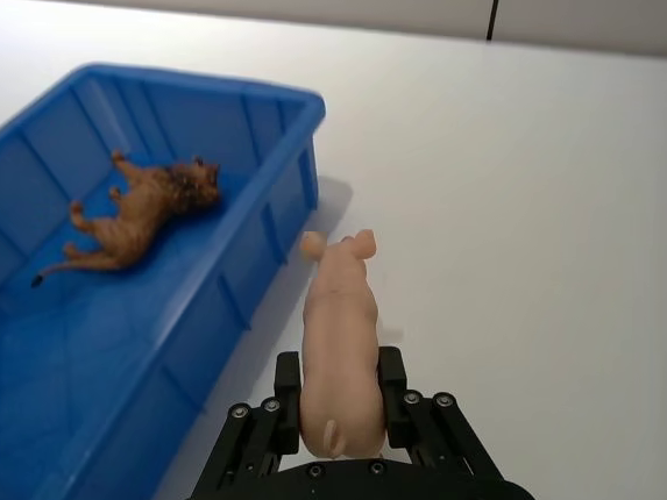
[INFO] tan-brown animal doll pixel: (x=142, y=209)
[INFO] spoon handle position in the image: Spoon handle not found
[INFO] depth at the pink pig doll: 6 in
[INFO] blue box in view: Yes
